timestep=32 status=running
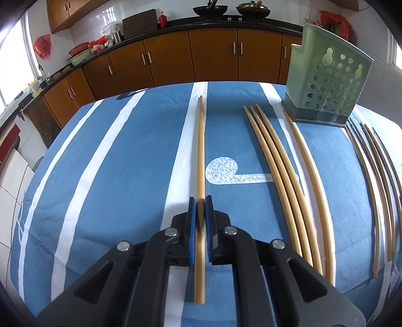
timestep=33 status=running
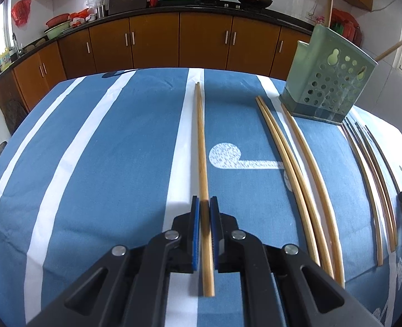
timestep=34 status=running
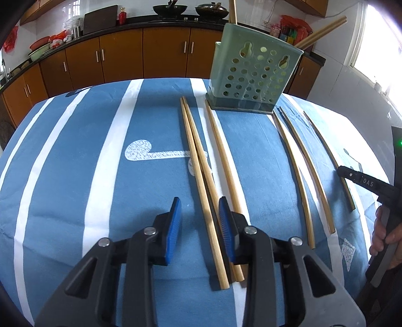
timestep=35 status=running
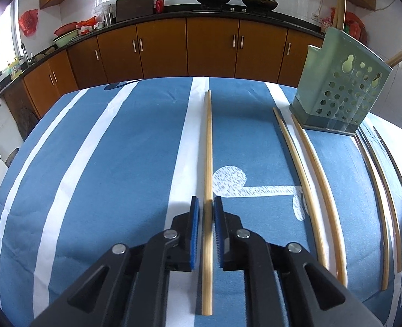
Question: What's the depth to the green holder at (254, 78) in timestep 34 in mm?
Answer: 203 mm

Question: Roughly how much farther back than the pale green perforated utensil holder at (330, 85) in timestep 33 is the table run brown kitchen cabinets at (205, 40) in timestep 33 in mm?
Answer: 857 mm

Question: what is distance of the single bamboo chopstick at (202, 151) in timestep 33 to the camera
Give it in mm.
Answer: 162 mm

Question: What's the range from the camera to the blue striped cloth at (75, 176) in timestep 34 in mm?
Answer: 136 mm

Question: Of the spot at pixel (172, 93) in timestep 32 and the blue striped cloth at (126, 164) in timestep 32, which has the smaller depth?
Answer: the blue striped cloth at (126, 164) in timestep 32

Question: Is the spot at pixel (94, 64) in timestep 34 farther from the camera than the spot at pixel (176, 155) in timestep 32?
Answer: yes

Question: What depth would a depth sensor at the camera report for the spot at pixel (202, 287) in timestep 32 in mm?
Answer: 86 mm

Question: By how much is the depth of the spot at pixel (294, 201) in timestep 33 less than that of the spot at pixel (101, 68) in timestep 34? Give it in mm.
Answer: 818 mm

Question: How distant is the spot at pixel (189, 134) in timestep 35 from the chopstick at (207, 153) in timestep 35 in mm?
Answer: 35 mm

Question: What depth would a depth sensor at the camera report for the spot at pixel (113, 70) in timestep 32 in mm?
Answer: 1103 mm

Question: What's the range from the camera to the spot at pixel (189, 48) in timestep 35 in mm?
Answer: 1044 mm

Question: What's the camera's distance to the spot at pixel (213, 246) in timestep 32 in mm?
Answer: 66 mm

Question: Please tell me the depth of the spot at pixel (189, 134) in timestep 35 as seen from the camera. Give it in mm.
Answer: 183 mm

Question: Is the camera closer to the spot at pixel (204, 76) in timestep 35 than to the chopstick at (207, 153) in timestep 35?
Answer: no

